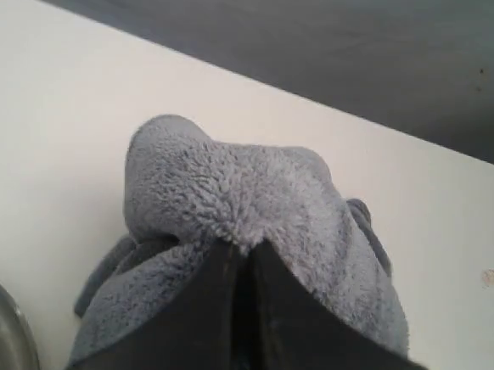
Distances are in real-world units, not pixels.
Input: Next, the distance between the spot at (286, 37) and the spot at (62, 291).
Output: The distance is about 24.9 inches.
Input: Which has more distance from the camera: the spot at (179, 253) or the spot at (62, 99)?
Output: The spot at (62, 99), by depth.
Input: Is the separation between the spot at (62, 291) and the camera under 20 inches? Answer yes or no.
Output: Yes
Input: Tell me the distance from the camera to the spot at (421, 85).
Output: The camera is 31.1 inches from the spot at (421, 85).
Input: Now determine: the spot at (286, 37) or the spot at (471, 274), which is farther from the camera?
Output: Farther: the spot at (286, 37)
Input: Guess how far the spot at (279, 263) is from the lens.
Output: The depth is 3.9 inches.
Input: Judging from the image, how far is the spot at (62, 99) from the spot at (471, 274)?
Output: 18.5 inches
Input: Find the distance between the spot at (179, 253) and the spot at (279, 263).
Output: My estimate is 1.3 inches.
